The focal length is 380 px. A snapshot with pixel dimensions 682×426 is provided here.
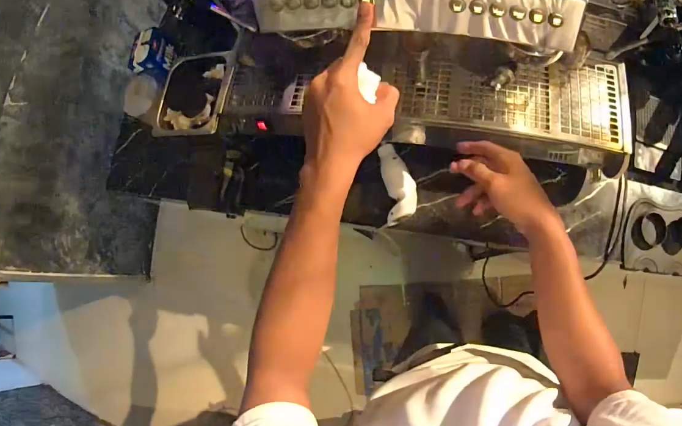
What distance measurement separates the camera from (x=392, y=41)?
1.865 feet

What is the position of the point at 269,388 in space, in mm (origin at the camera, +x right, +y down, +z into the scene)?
(-84, 189, 377)

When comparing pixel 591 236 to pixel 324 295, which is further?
pixel 591 236

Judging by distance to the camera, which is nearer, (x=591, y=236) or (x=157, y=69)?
(x=591, y=236)

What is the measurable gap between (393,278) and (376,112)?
123.3cm

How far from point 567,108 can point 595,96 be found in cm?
6.2

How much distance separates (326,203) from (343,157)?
1.88 inches

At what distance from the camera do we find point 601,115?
486 mm

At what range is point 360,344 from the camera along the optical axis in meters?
1.53

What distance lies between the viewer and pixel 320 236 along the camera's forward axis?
37.3cm

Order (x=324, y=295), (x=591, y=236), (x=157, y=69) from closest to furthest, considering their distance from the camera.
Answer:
(x=324, y=295) < (x=591, y=236) < (x=157, y=69)

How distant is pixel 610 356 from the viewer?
12.97 inches

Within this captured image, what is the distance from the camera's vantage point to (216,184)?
2.562ft

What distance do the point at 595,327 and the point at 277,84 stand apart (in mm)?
597

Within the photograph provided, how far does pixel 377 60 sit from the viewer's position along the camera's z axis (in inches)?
22.63

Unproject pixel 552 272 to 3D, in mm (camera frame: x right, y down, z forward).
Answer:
(236, 65, 370)

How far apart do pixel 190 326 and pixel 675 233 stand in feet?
6.04

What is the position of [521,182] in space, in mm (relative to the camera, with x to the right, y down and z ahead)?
(200, -36, 386)

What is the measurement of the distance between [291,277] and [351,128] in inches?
6.28

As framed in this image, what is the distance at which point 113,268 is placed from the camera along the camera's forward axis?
1627 mm

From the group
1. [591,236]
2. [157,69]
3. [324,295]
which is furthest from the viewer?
[157,69]

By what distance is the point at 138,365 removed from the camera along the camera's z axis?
187.8 centimetres
